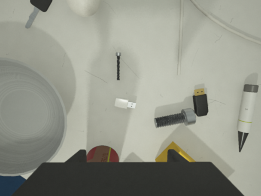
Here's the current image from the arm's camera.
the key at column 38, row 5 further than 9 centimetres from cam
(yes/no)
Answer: Yes.
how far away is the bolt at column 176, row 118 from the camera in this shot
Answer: 23.2 centimetres.
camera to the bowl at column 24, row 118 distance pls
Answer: 23.7 centimetres.
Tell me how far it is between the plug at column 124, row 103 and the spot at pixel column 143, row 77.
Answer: 4.8 centimetres.
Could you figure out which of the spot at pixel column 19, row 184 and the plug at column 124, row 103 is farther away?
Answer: The spot at pixel column 19, row 184.
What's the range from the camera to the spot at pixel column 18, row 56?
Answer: 22.7 centimetres.
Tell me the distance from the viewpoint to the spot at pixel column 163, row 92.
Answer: 24.5 centimetres.
